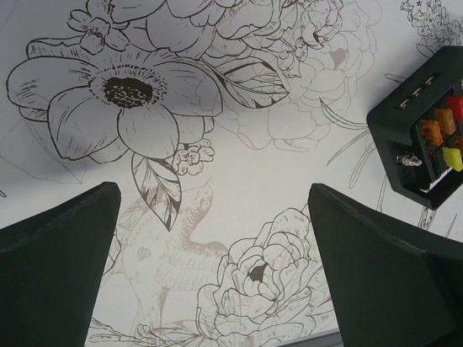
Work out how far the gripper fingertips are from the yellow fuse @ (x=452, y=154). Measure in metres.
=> 0.192
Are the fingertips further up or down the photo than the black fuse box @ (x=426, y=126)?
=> down
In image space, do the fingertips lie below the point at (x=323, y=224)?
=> no
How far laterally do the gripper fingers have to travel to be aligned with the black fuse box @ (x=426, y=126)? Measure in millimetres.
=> right by 144
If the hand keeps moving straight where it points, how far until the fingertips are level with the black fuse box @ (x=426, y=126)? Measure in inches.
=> 2.6
